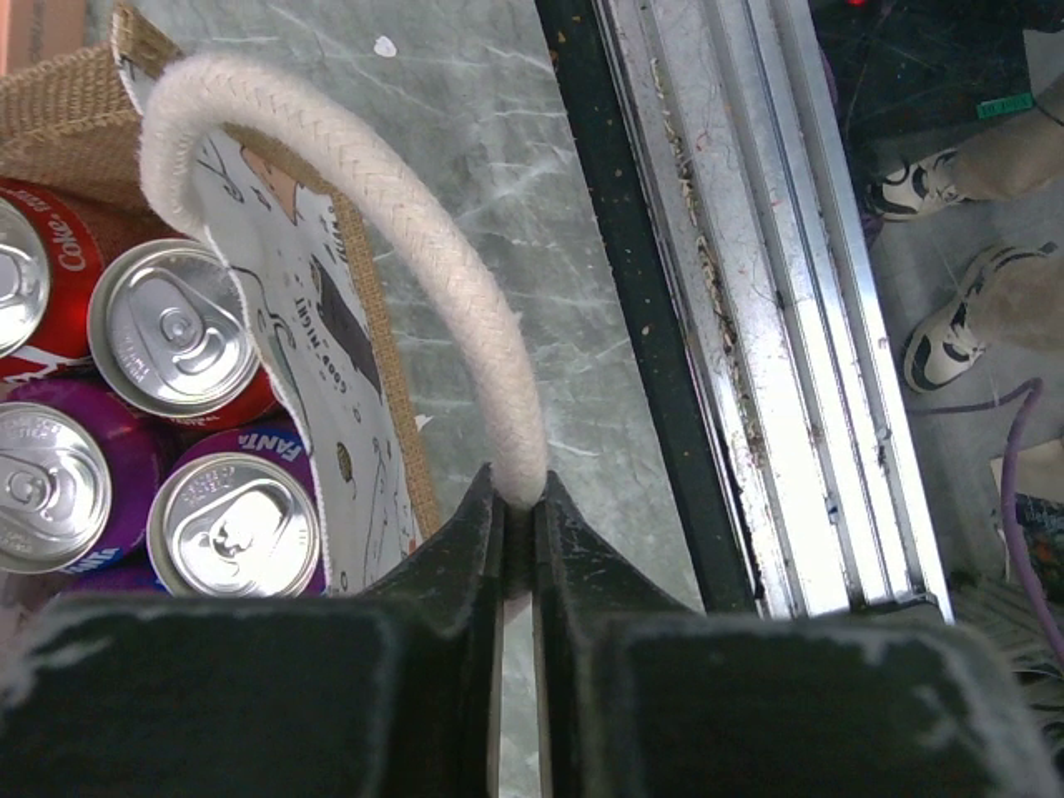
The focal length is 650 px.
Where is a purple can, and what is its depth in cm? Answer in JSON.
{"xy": [83, 464], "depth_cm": 19.8}
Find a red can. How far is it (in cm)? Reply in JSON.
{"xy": [57, 240], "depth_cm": 19.5}
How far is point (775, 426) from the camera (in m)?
0.315
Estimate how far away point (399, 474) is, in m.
0.281
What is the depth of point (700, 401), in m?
0.328
